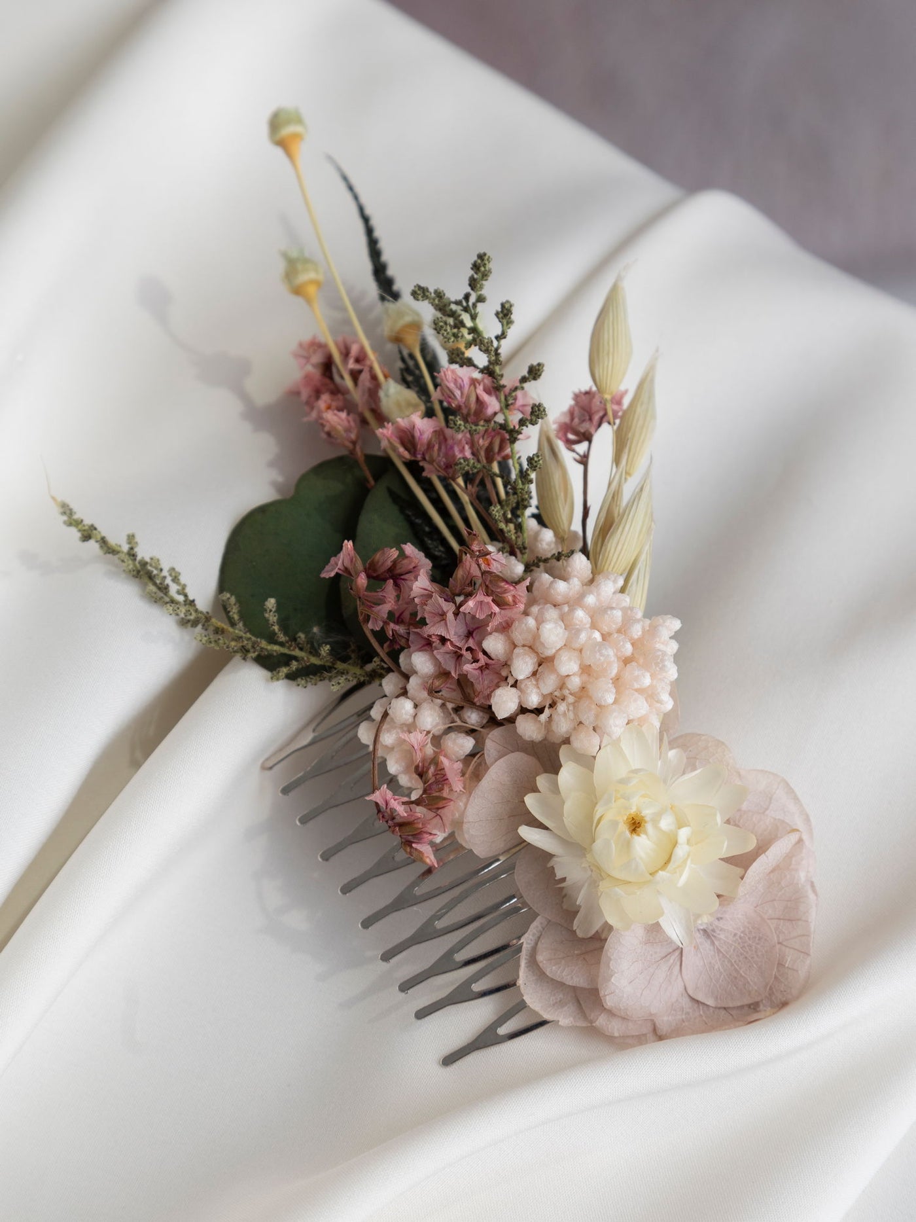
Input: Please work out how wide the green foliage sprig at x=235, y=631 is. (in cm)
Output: Roughly 0.8 centimeters.
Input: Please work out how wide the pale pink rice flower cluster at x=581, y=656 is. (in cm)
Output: Roughly 3.2 centimeters.
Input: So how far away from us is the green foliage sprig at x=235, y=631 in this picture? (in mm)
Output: Roughly 232 millimeters.
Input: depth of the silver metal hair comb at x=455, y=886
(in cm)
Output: Roughly 23.1 centimeters.
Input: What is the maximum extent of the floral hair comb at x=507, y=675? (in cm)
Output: Roughly 14.4 centimeters.
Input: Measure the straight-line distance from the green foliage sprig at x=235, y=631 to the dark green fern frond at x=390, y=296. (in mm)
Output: Roughly 65 millimeters.
